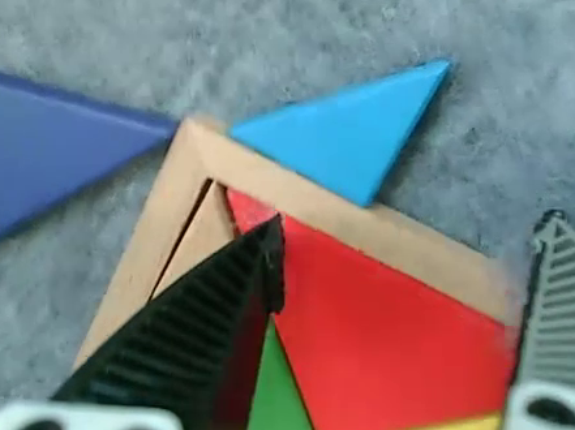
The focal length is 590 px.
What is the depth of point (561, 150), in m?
0.125
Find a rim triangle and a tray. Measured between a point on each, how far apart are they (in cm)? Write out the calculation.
Rim triangle: at (343, 129), depth: about 12.0 cm
Tray: at (180, 194), depth: about 12.7 cm
Offset across the image: about 3.8 cm
Depth offset = 12.7 - 12.0 = 0.7 cm
Distance = sqrt(offset across the image^2 + depth offset^2) = sqrt(3.8^2 + 0.7^2) = 3.9 cm
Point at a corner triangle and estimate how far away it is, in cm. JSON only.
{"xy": [24, 155], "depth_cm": 12.6}
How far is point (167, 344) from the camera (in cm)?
9.1
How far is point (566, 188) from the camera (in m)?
0.127
